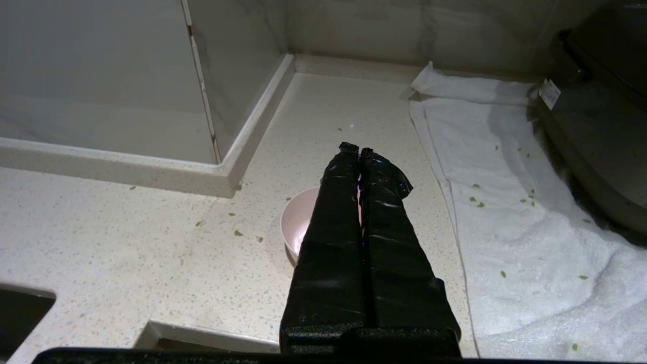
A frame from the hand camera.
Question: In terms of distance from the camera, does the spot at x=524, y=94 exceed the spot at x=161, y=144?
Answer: yes

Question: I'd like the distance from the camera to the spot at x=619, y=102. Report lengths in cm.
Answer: 38.7 centimetres

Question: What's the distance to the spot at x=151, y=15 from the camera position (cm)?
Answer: 31.2 centimetres

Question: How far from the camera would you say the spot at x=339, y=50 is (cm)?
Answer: 71.5 centimetres

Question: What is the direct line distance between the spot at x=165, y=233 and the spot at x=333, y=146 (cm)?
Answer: 28.0 centimetres

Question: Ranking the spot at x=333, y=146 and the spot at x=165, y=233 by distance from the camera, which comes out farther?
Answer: the spot at x=333, y=146

